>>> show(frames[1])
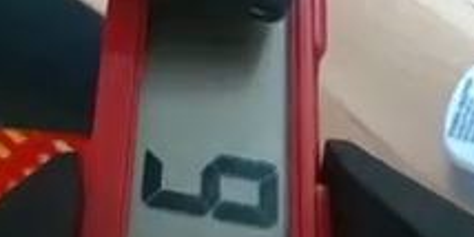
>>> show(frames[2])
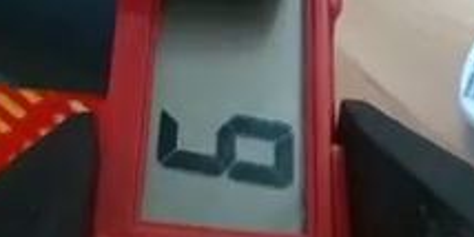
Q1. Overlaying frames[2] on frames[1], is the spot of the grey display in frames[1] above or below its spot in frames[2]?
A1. Below.

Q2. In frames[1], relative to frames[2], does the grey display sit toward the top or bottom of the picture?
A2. Bottom.

